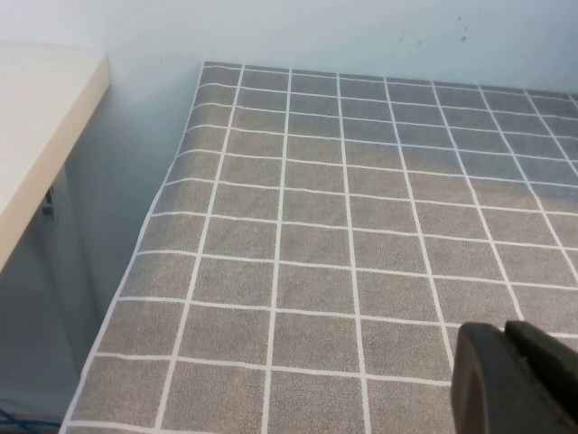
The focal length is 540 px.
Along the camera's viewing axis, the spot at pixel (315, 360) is 308 mm out.
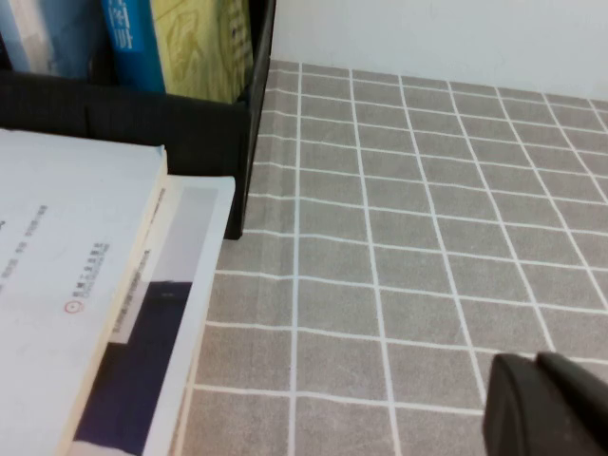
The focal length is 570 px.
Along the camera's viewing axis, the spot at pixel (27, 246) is 270 mm out.
